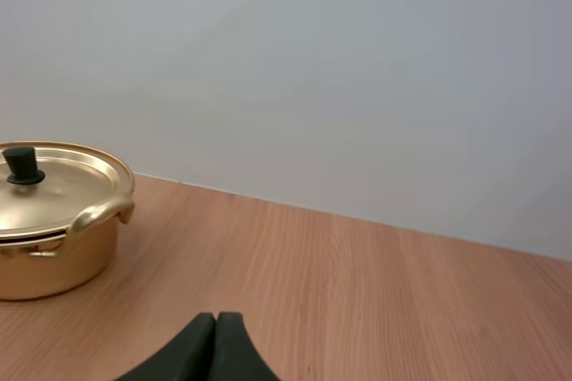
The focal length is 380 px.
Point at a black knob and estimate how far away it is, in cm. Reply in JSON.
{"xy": [19, 157], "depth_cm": 29.3}
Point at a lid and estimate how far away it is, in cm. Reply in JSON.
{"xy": [10, 190], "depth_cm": 29.1}
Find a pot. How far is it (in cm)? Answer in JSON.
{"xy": [35, 210], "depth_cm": 27.8}
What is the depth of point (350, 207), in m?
0.487
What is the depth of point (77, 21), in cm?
42.6
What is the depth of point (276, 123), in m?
0.450
